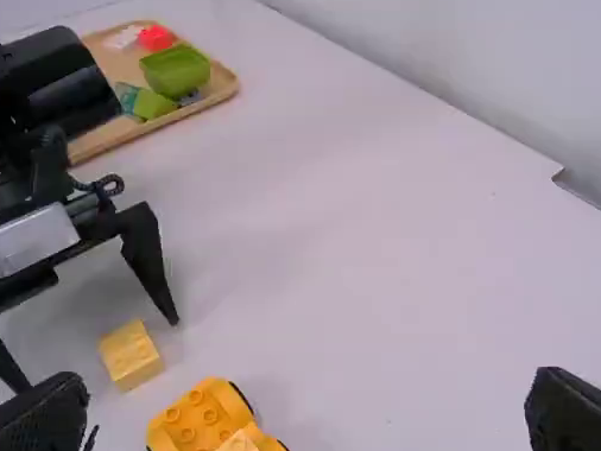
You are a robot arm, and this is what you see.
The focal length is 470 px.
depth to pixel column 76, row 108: 11.6 inches
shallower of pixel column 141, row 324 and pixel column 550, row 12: Pixel column 141, row 324
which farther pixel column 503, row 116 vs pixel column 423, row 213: Pixel column 503, row 116
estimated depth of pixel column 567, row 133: 18.3 inches
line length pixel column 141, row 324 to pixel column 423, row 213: 9.9 inches
